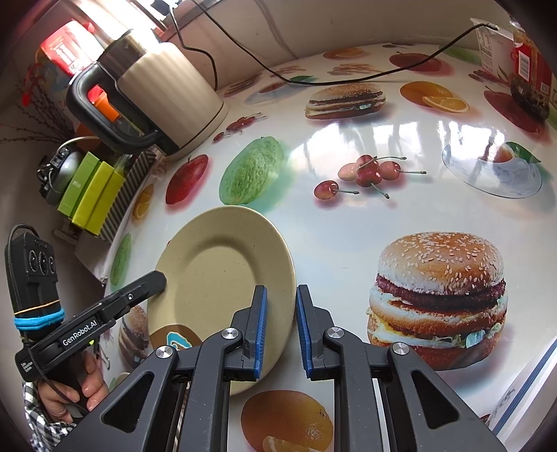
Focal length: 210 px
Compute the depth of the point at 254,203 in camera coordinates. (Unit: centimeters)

18.6

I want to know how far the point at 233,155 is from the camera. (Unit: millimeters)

238

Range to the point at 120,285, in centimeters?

25.4

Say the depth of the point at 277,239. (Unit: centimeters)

13.5

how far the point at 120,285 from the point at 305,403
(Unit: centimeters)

30.0

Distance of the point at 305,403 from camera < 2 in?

No

